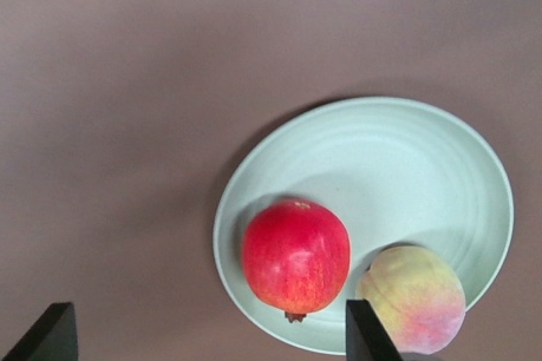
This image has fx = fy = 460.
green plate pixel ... 391,158
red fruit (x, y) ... 295,255
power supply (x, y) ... No power supply visible
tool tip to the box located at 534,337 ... Box not found
